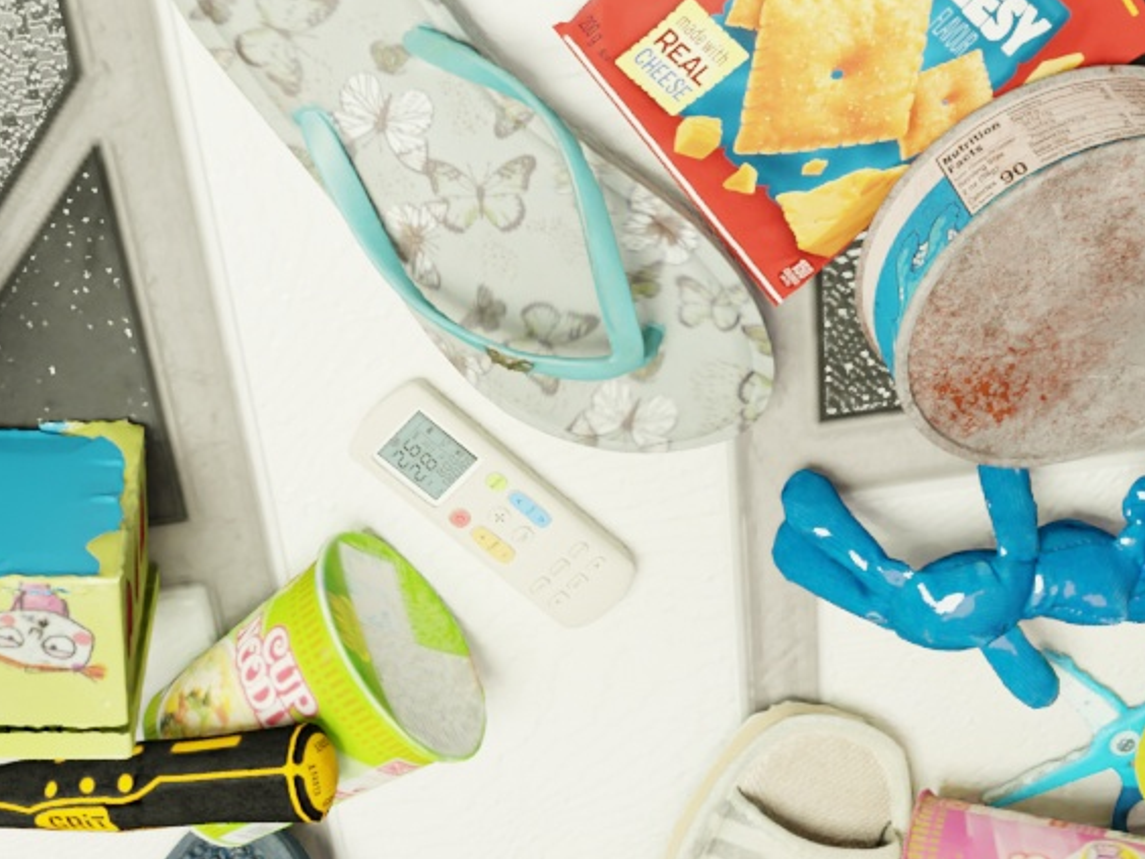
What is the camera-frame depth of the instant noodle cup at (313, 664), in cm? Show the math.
Edge pixels: (150, 740), (383, 538)
Real span across the line of sight ≈ 11.9 cm
Span in the image = sqrt((383 - 150)^2 + (740 - 538)^2) = 308 px
Focal length ≈ 1860 px
Depth = focal length * real span / span in the image = 1860 * 11.9 / 308 = 71.9 cm
